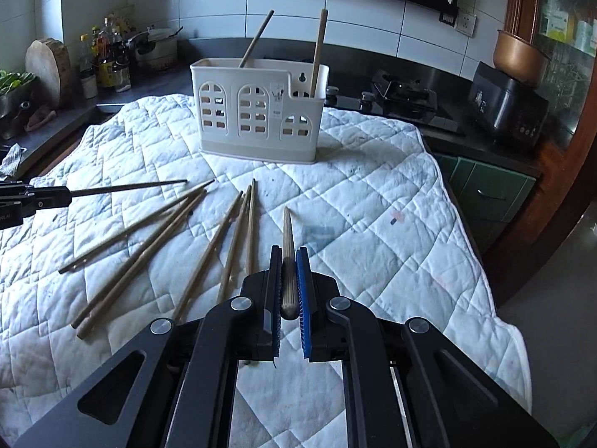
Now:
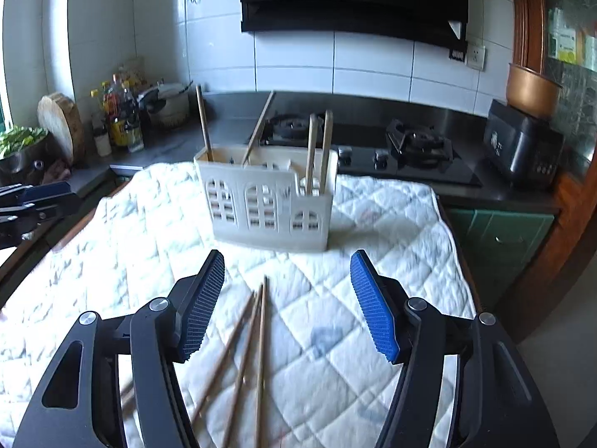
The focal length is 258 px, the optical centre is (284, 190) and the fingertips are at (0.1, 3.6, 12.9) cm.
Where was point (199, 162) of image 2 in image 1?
[196, 67]
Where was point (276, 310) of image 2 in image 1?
[265, 210]
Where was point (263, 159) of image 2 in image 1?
[257, 66]
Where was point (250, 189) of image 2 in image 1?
[243, 91]
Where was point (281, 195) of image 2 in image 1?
[273, 97]
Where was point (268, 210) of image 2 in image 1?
[260, 113]
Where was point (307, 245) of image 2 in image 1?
[296, 154]
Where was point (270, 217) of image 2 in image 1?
[261, 121]
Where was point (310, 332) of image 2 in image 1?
[300, 230]
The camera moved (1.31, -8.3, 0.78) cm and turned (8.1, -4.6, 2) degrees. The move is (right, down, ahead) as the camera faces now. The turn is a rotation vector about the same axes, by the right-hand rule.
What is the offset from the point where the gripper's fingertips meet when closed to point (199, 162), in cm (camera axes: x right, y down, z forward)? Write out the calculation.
In image 1: (196, 67)
Lens distortion: too large to triangulate
Estimated depth ~ 33.8 cm
Right of the camera ~ -11.7 cm
Down from the camera ~ -3.8 cm
Offset = (right, down, depth) - fingertips = (-11.7, -3.8, 33.8) - (0.1, 3.6, 12.9) = (-11.8, -7.4, 20.9) cm
Between the fingers? no
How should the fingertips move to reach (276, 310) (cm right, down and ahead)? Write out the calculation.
In image 1: (265, 210)
Lens distortion: too large to triangulate
Estimated depth ~ 30.0 cm
Right of the camera ~ -1.0 cm
Down from the camera ~ 15.1 cm
Offset = (right, down, depth) - fingertips = (-1.0, 15.1, 30.0) - (0.1, 3.6, 12.9) = (-1.1, 11.5, 17.1) cm
Between the fingers? no
